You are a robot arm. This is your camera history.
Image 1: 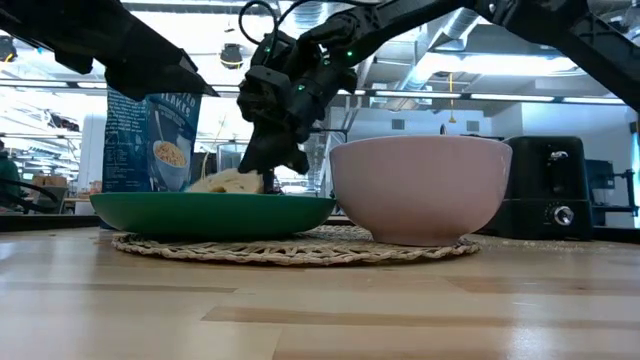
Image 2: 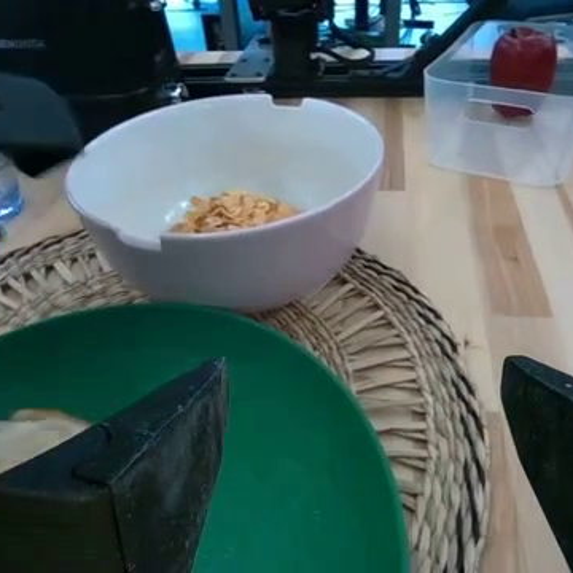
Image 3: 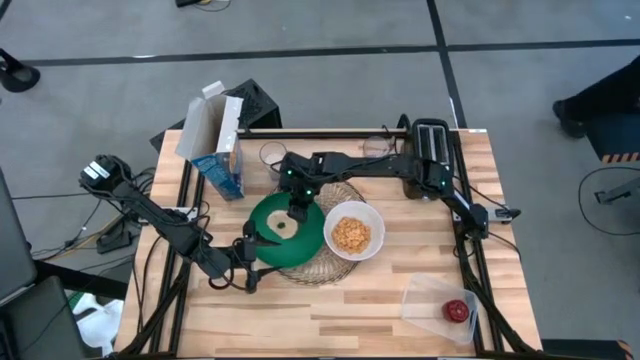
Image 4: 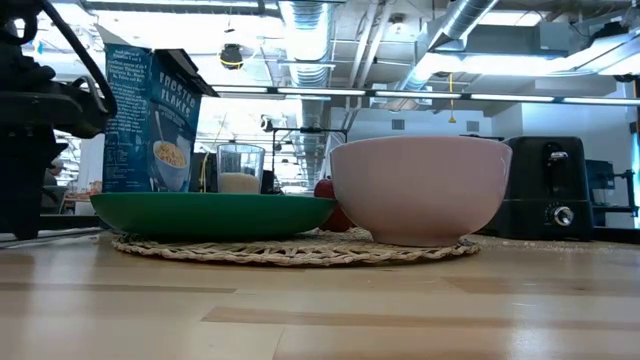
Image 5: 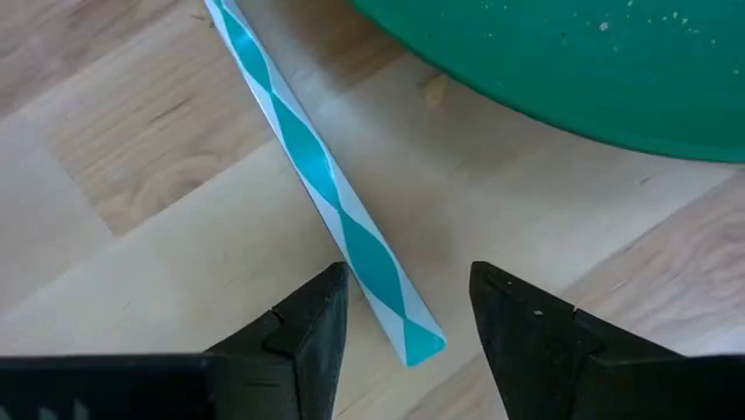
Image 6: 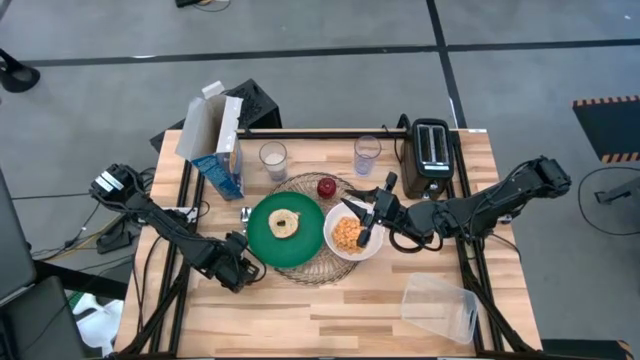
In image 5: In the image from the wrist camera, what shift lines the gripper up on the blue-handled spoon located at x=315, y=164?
28mm to the left, 32mm up.
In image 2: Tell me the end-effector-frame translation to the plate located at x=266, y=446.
35mm to the left, 97mm down, 108mm forward.
